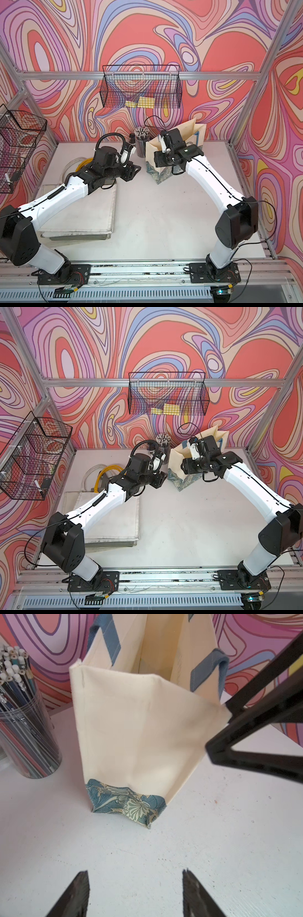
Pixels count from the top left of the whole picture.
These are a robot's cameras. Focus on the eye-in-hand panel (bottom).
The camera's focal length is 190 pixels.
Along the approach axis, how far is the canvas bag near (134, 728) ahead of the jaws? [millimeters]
About 112 millimetres
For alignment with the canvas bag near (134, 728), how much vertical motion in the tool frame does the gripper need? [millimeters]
47 millimetres up
